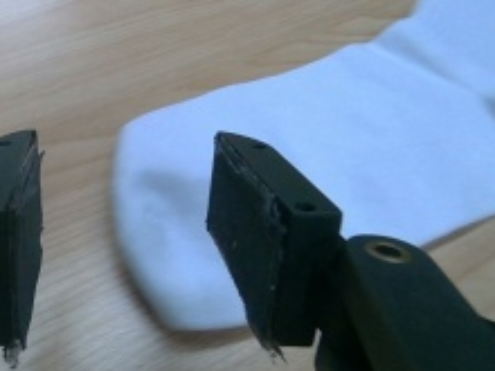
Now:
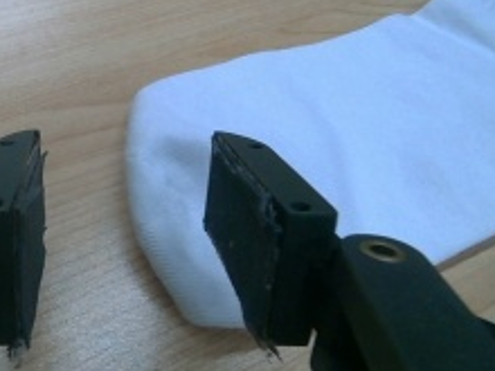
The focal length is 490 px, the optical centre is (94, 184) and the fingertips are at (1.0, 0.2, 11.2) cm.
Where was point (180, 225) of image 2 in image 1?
[158, 245]
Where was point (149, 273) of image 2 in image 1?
[132, 286]
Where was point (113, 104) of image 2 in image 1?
[102, 138]
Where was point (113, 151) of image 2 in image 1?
[101, 180]
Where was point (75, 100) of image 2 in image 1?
[68, 134]
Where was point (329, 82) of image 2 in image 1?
[291, 109]
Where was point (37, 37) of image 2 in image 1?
[35, 77]
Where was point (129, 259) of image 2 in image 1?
[115, 274]
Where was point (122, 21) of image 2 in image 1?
[110, 59]
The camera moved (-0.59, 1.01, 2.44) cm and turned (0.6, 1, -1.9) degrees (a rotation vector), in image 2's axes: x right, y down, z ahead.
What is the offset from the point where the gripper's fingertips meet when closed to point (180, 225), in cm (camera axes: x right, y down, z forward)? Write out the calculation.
In image 1: (158, 245)
Lens distortion: small
Corrected for the turn = (158, 245) rotated by (-0.6, -1, 1.9) degrees = (147, 252)
Shift in x = 147 - 180 = -33 px
Pixels from centre = 147 - 94 = 53 px
Depth = (focal length · move right - pixels from centre · move ahead) / shift = (490 · (-0.59) - 53 · 2.44) / (-33) = (-289.1 - 129.32) / (-33) = -418.42 / (-33) = 12.7 cm
Right of the camera = (x - centre x) · depth / focal length = (180 - 94) · 12.7 / 490 = 2.2 cm
Down from the camera = (y - centre y) · depth / focal length = (225 - 184) · 12.7 / 490 = 1.1 cm
Offset = (right, down, depth) - fingertips = (2.2, 1.1, 12.7) - (1.0, 0.2, 11.2) = (1.2, 0.9, 1.5) cm
Between the fingers? maybe
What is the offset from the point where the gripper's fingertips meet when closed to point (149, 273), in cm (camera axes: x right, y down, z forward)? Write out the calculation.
In image 1: (132, 286)
Lens distortion: small
Corrected for the turn = (132, 286) rotated by (-0.6, -1, 1.9) degrees = (120, 292)
Shift in x = 120 - 149 = -29 px
Pixels from centre = 120 - 94 = 26 px
Depth = (focal length · move right - pixels from centre · move ahead) / shift = (490 · (-0.59) - 26 · 2.44) / (-29) = (-289.1 - 63.44) / (-29) = -352.54 / (-29) = 12.2 cm
Right of the camera = (x - centre x) · depth / focal length = (149 - 94) · 12.2 / 490 = 1.4 cm
Down from the camera = (y - centre y) · depth / focal length = (273 - 184) · 12.2 / 490 = 2.2 cm
Offset = (right, down, depth) - fingertips = (1.4, 2.2, 12.2) - (1.0, 0.2, 11.2) = (0.4, 2.0, 1.0) cm
Between the fingers? no
